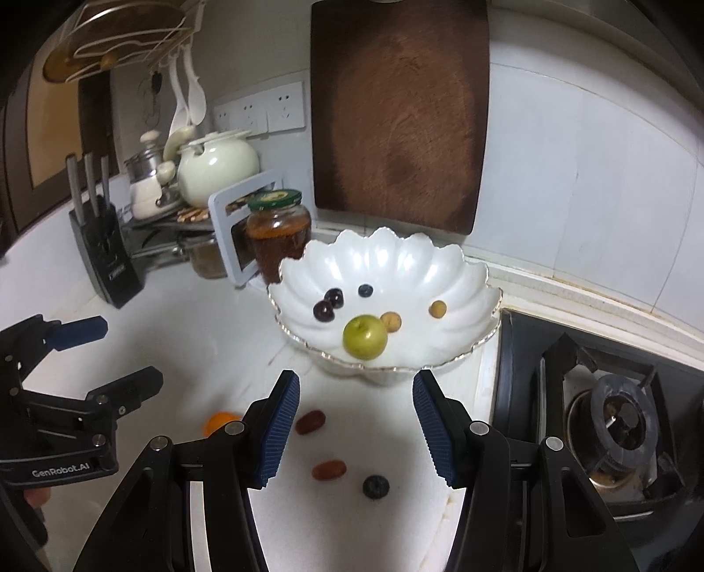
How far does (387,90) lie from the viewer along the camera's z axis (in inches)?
11.41

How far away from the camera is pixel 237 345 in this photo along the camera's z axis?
335 millimetres

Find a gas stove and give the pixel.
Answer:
(616, 417)

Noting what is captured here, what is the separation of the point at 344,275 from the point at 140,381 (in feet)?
1.099

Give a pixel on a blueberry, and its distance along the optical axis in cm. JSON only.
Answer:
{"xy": [375, 487], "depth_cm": 18.5}

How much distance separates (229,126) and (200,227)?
0.271 meters

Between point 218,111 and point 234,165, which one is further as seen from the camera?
point 218,111

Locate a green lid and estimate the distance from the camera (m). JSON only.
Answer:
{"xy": [276, 199], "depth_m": 0.356}

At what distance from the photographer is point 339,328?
345mm

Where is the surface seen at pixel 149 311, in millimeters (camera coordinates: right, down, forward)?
(-383, 16, 399)

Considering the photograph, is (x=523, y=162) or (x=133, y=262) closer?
(x=523, y=162)

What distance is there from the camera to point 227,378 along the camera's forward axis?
0.292 metres

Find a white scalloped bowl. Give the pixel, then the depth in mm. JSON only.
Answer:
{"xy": [467, 282], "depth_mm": 363}

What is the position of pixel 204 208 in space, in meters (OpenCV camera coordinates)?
(-0.271, -0.168, 0.413)

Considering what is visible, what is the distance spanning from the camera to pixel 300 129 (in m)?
0.406

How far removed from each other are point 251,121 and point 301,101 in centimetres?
12.5

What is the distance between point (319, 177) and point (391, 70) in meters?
0.216

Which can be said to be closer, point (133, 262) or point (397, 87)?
point (397, 87)

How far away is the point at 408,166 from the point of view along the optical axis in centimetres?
34.9

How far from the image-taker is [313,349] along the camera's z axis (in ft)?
0.763

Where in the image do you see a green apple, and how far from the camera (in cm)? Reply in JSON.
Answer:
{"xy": [364, 337], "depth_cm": 27.9}

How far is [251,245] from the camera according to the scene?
390mm
